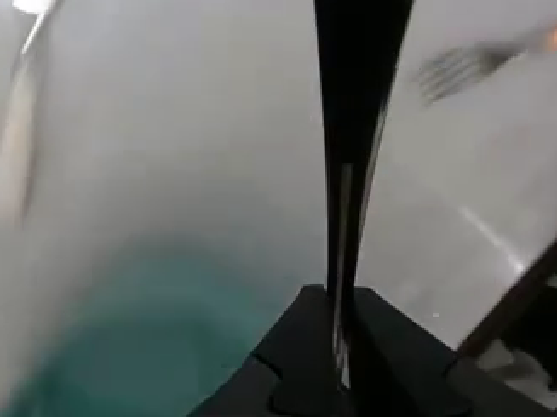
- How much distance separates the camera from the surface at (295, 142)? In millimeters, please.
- 352mm.
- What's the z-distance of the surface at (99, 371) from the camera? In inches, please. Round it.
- 14in.
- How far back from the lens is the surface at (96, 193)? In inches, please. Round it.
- 13in.
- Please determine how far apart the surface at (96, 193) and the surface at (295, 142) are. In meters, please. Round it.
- 0.13m.
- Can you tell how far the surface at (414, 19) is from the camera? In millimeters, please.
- 350mm.
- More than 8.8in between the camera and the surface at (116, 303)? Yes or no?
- Yes.
